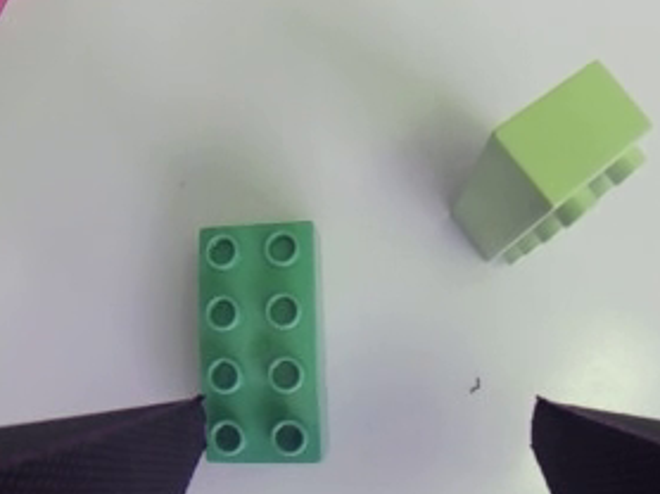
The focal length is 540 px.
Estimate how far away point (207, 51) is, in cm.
16.9
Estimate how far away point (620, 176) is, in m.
0.105
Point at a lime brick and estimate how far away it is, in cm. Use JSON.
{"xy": [554, 165], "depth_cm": 9.7}
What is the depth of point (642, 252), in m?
0.158
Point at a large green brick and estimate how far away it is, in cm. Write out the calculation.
Location: (259, 340)
Edges: (253, 226), (265, 461)
Apparent size = √((265 − 253)² + (461 − 226)²) = 235 px
Physical size ≈ 6.1 cm
Distance from the camera = focal length × physical size / apparent size = 540 × 6.1 / 235 = 14.0 cm
